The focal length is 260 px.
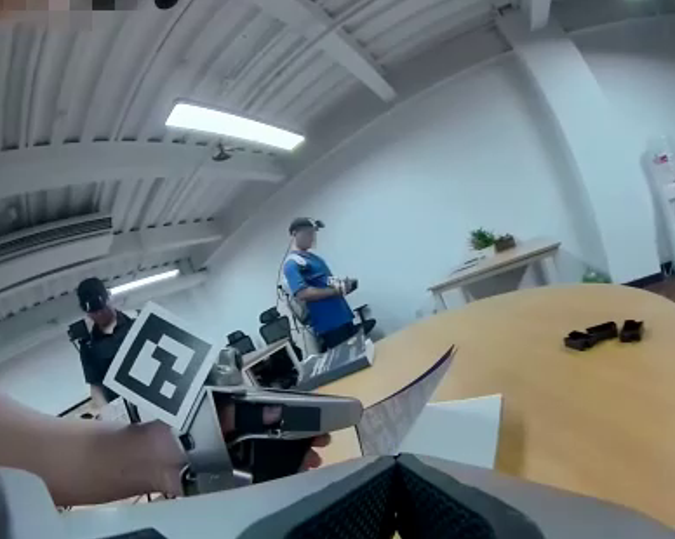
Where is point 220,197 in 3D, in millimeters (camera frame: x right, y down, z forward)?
(-1770, -1109, 4019)

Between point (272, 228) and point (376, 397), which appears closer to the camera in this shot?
point (376, 397)

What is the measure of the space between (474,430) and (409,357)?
41.0cm

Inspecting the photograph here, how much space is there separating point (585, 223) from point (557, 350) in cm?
259.0

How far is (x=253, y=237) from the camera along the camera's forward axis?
423.6 cm

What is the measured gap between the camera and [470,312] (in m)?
0.835

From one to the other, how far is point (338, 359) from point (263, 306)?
3.811m

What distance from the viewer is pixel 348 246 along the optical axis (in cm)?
336.2

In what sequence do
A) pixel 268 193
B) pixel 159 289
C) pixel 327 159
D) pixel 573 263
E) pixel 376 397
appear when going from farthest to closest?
1. pixel 159 289
2. pixel 268 193
3. pixel 327 159
4. pixel 573 263
5. pixel 376 397

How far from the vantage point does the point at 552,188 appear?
204.3cm

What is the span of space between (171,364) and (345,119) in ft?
11.141

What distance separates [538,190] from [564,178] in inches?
11.42

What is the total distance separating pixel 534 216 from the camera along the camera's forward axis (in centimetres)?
217.6

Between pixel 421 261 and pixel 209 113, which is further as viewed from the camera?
pixel 421 261

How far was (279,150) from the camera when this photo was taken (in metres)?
3.536

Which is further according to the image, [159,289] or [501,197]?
[159,289]

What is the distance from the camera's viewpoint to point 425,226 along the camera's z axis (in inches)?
110.95

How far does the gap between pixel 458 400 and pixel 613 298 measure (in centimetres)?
45.7

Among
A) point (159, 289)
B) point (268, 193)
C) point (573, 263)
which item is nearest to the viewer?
point (573, 263)

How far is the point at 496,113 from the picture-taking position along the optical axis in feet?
7.280

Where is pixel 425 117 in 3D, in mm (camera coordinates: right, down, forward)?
(849, -1651, 2603)

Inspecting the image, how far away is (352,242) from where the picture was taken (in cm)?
332.5

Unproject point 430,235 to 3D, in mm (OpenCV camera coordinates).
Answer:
(1000, -398, 2799)
